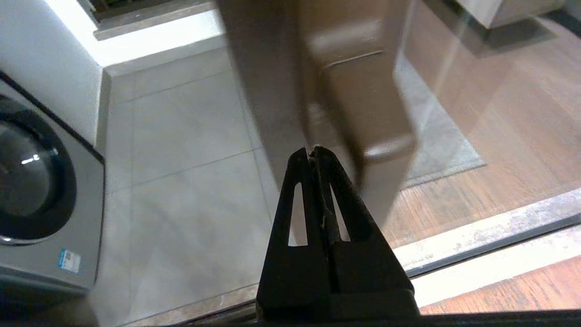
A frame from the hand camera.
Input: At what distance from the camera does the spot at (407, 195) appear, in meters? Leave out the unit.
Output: 1.109
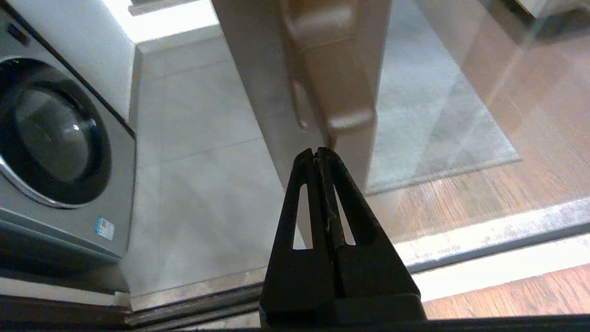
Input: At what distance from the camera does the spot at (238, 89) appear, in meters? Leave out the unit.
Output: 1.478
